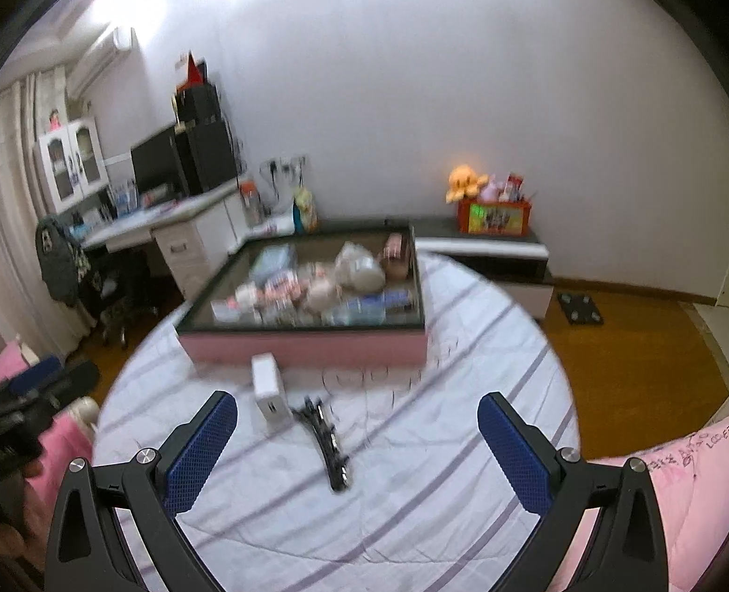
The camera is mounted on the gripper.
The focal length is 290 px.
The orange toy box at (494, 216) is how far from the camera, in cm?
114.2 centimetres

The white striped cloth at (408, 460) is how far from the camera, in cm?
19.6 centimetres

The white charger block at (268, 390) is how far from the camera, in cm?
22.8 centimetres

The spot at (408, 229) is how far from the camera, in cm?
42.8 centimetres

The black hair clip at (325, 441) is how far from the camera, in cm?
21.4 centimetres

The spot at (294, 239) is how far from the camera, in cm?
46.0 centimetres

